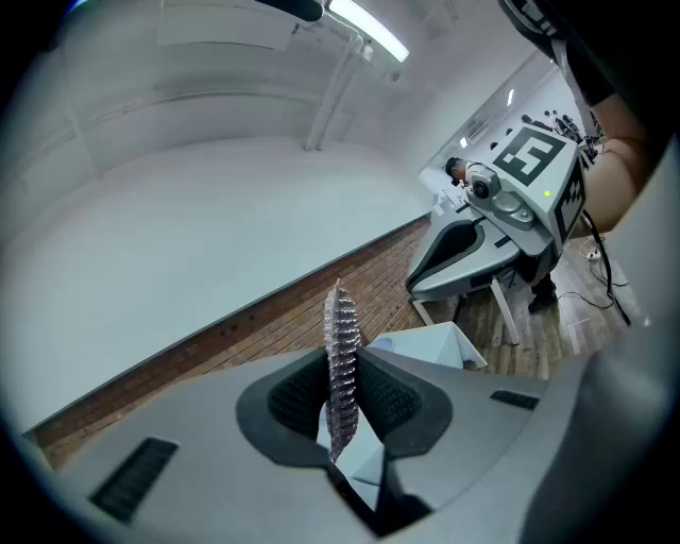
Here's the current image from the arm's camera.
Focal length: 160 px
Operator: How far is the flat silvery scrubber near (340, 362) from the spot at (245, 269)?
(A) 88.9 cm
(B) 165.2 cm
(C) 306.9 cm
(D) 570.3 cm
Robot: A
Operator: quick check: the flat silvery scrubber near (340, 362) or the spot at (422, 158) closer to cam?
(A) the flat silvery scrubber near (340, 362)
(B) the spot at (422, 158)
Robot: A
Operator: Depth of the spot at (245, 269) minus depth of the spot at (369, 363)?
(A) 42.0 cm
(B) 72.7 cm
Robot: B
